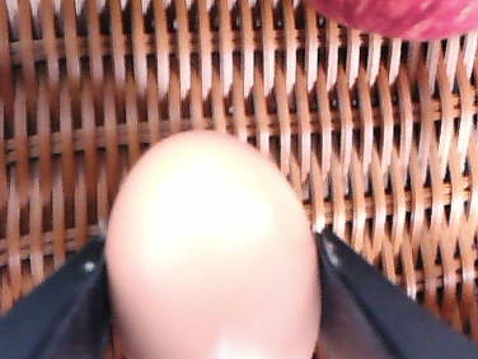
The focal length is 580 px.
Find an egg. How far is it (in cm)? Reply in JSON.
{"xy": [210, 250], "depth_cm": 9.7}
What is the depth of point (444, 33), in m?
0.108
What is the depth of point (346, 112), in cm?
14.3
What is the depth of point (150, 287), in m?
0.098
